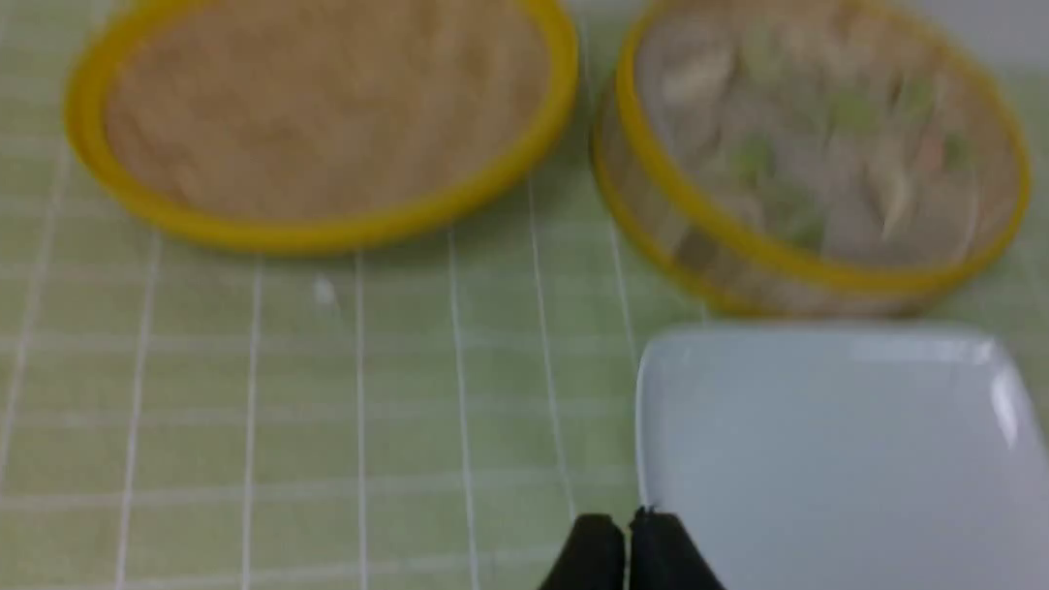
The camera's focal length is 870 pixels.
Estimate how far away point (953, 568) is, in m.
0.455
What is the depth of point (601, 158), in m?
0.507
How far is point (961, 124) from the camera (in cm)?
56.0
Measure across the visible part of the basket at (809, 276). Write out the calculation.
Real size ≈ 26.0 cm
Opposite edges: (594, 159), (1028, 159)
Apparent size = 1028 - 594 = 434 px
